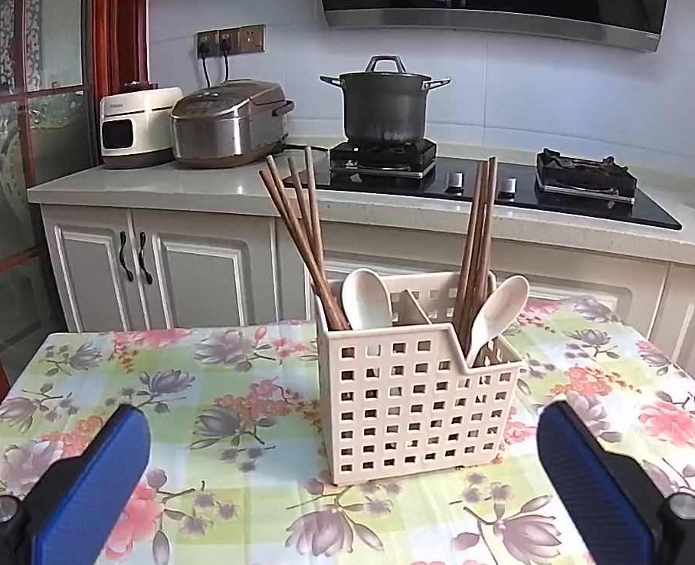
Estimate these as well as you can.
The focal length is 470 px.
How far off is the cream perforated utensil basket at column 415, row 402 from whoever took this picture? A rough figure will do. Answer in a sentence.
The z-distance from the camera to the cream perforated utensil basket at column 415, row 402 is 33 cm.
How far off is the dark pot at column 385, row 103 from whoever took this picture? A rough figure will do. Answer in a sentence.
The z-distance from the camera to the dark pot at column 385, row 103 is 96 cm.
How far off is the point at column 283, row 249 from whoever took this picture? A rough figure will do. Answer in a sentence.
The z-distance from the camera to the point at column 283, row 249 is 93 cm.
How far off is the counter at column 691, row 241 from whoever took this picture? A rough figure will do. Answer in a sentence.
The z-distance from the camera to the counter at column 691, row 241 is 66 cm.
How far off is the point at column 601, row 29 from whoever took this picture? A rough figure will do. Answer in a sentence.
The z-distance from the camera to the point at column 601, row 29 is 95 cm.
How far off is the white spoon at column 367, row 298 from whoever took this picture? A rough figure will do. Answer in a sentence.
The z-distance from the camera to the white spoon at column 367, row 298 is 37 cm.
